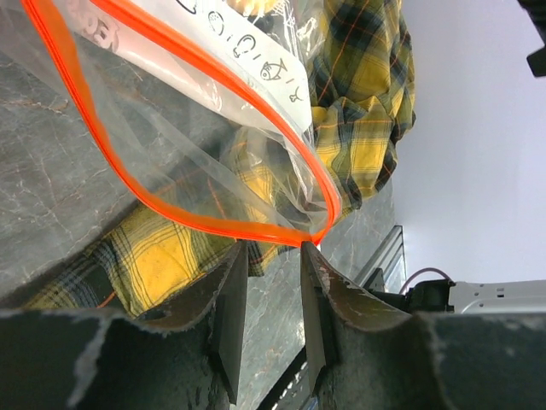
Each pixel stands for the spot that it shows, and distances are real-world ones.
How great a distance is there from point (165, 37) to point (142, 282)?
0.512 feet

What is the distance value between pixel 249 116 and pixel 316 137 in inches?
9.10

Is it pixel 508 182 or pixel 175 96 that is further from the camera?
pixel 508 182

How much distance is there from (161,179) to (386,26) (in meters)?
0.42

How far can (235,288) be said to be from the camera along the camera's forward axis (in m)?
0.10

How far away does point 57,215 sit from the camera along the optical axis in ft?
0.58

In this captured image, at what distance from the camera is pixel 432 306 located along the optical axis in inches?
19.42

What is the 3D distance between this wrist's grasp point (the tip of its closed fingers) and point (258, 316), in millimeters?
199

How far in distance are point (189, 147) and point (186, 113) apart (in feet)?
0.09

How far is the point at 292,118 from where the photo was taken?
16.1 cm

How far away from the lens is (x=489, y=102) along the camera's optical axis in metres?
0.66

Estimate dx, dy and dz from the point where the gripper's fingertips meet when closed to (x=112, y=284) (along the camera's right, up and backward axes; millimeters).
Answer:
(-94, -28, -43)

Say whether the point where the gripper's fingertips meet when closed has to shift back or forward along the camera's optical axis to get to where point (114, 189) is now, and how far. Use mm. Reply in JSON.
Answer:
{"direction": "forward", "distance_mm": 55}

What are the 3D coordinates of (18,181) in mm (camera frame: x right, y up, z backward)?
(-128, 11, -162)

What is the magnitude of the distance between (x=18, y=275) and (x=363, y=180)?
0.43 meters

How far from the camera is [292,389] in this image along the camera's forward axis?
37.5 centimetres

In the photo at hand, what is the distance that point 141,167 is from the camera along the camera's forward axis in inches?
8.61

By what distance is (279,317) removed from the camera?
0.36 meters

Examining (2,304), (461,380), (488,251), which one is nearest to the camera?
(461,380)

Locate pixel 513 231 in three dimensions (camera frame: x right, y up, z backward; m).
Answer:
(0.499, -0.059, -0.700)

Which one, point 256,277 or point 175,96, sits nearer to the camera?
point 175,96

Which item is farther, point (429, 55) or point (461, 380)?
point (429, 55)

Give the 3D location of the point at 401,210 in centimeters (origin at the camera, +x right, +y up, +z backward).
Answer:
(30.0, -1.5, -81.0)

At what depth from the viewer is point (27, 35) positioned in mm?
166

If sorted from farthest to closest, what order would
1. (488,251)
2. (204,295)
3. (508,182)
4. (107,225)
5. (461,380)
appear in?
1. (488,251)
2. (508,182)
3. (107,225)
4. (204,295)
5. (461,380)

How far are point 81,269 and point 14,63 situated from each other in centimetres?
10.8

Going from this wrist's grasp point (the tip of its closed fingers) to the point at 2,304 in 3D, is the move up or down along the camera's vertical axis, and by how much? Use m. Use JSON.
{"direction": "down", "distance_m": 0.028}
